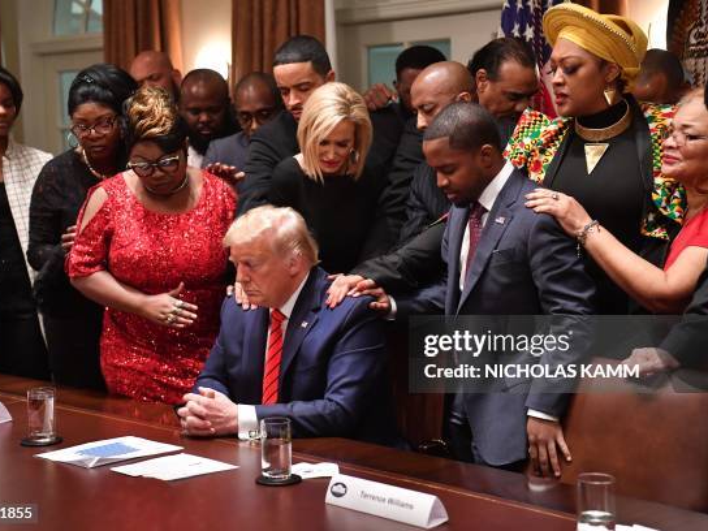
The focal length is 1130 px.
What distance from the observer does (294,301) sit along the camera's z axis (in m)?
2.85

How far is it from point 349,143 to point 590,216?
31.5 inches

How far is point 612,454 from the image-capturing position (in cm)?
239

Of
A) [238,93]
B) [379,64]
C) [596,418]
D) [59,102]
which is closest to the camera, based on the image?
[596,418]

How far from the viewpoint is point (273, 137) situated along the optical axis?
11.8ft

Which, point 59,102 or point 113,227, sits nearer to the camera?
point 113,227

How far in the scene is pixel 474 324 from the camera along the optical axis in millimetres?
2763

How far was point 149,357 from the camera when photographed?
3.32 m

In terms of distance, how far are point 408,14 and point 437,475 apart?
4.02 m

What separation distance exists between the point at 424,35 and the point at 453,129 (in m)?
3.27

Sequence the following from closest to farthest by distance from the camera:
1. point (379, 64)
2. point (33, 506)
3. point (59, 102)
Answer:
point (33, 506)
point (379, 64)
point (59, 102)

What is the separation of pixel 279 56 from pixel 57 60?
4.30 metres

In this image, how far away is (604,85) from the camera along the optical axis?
2803 millimetres

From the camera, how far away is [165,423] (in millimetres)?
2722

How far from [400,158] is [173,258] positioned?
0.75 metres

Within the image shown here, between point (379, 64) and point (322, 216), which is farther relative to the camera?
point (379, 64)

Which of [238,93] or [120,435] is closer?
[120,435]

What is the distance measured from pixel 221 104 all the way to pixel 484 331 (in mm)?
2057

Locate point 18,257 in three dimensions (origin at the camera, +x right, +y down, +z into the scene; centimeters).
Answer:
(-120, -3, 403)

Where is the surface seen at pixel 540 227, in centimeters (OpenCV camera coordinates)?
(44, -9, 264)

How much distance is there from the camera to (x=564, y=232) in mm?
2638

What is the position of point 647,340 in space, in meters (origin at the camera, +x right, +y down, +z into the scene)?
(0.69, 0.18, 2.66)

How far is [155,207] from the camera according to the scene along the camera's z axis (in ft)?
10.8
